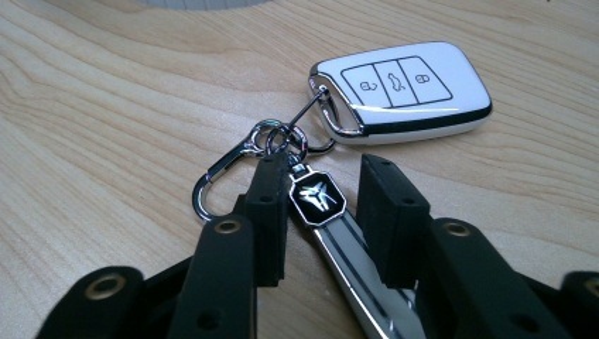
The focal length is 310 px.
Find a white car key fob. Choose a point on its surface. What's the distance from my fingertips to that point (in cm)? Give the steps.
Where the fingertips would meet: pixel (323, 187), depth ≈ 11.2 cm
White car key fob: pixel (408, 91), depth ≈ 11.5 cm
Forward = object depth - fingertip depth = 11.5 - 11.2 = 0.3 cm
Right of the fingertips ≈ 3.2 cm
Down from the fingertips ≈ -3.6 cm
Total distance = √(forward² + right² + down²) = √(0.3² + 3.2² + (-3.6)²) = 4.8 cm
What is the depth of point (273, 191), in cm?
7.4
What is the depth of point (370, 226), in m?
0.090
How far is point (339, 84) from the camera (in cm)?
11.5
